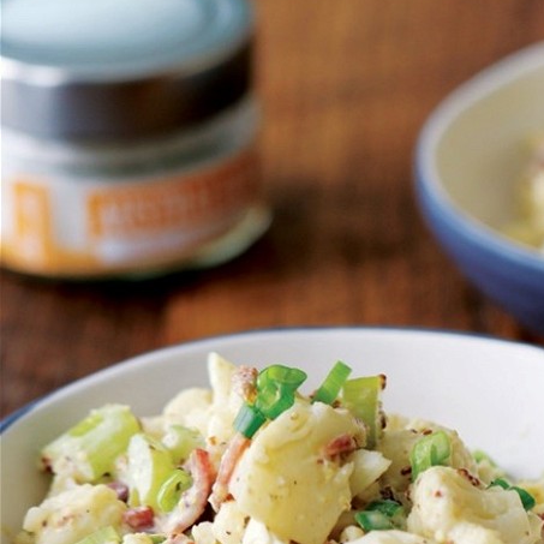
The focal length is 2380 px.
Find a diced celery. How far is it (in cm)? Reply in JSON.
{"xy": [93, 443], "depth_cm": 59.9}
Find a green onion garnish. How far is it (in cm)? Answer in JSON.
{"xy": [269, 398], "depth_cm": 55.2}
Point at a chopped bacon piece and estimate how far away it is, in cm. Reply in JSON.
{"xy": [191, 495], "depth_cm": 56.0}
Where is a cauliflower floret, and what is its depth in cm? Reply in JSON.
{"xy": [299, 472], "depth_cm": 53.7}
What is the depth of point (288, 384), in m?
0.553
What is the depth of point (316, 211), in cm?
88.1
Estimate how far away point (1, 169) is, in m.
0.787
